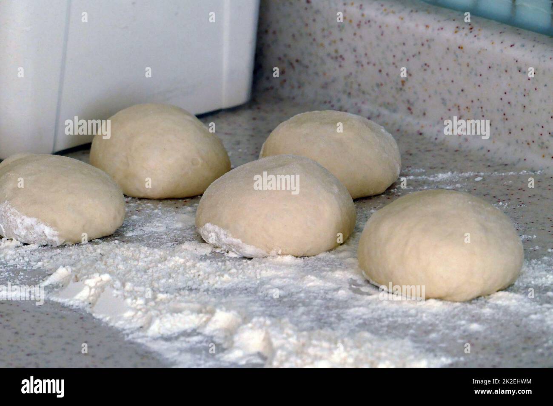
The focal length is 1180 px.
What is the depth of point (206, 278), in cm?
77.2
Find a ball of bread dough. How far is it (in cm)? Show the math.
Pixel: (440, 246)
Edges: (359, 241), (522, 252)
Apparent span = sqrt((522 - 359)**2 + (252 - 241)**2) = 163 px
Physical span ~ 10.3 cm
Depth = focal length * physical span / apparent span = 1180 * 10.3 / 163 = 74.6 cm
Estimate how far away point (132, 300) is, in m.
0.74
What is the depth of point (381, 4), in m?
1.03
